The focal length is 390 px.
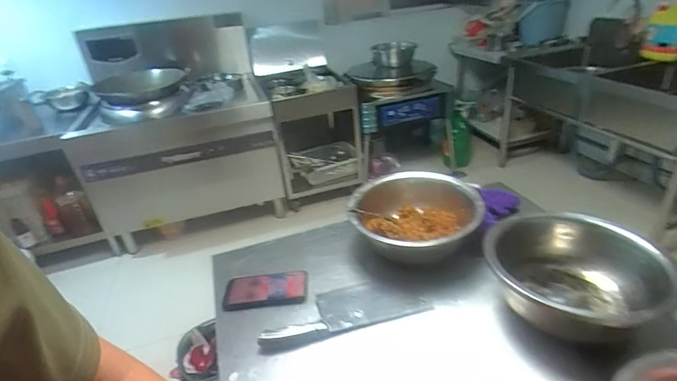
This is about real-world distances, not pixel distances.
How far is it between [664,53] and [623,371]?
2.321m

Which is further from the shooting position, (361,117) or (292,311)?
(361,117)

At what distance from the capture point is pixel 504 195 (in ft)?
3.232

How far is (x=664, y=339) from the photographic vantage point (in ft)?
1.821

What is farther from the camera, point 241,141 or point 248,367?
point 241,141

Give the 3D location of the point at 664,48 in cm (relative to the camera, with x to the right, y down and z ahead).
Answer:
(172.4, -74.8, 208.7)

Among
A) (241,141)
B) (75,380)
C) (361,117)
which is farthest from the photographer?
(361,117)

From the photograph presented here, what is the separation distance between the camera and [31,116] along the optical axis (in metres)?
2.230

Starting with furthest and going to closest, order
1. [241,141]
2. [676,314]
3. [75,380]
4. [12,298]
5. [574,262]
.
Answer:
[241,141] > [574,262] > [676,314] > [75,380] > [12,298]

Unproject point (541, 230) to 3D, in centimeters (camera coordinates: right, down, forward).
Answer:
(39.4, 7.8, 76.5)

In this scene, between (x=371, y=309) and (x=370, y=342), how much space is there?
0.056 meters

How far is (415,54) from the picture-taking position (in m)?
2.749

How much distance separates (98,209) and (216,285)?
5.733ft

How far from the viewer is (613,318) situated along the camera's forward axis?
1.778 feet

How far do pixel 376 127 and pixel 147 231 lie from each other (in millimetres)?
1533

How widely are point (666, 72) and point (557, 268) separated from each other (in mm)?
2095

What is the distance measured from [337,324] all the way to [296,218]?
184.5cm

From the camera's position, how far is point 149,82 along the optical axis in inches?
101.88

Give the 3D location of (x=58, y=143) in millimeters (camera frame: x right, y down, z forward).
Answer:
(-1435, -239, 2024)

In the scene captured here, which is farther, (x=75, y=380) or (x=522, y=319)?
(x=522, y=319)

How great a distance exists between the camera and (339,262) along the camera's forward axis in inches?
34.62

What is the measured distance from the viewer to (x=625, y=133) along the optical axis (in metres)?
1.954

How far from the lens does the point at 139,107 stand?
2213 mm
